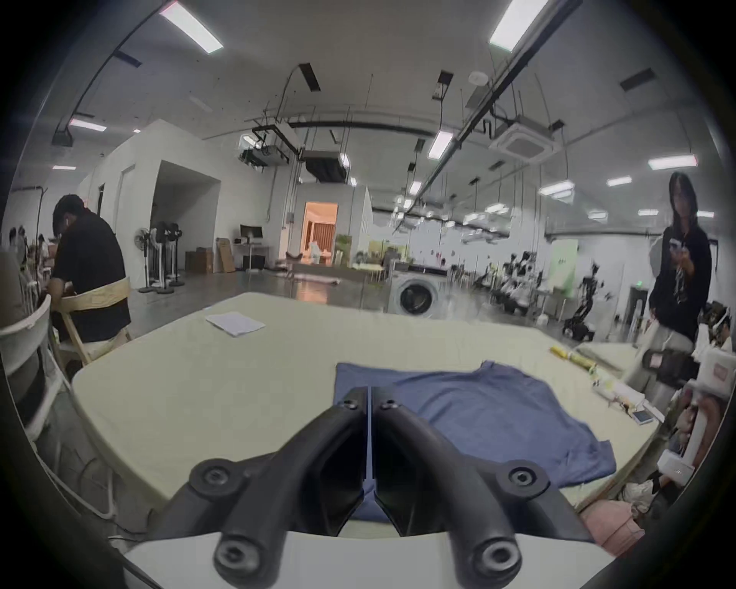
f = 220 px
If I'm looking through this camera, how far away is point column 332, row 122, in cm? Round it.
378 centimeters from the camera.
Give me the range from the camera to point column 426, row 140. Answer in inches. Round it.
I'd estimate 247 inches.
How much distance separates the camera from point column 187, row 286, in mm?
It's 3059 millimeters away.
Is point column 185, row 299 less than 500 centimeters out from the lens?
Yep.
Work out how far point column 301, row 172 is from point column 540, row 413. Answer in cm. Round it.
Roughly 815 centimeters in a straight line.
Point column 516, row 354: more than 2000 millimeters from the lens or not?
Nope.
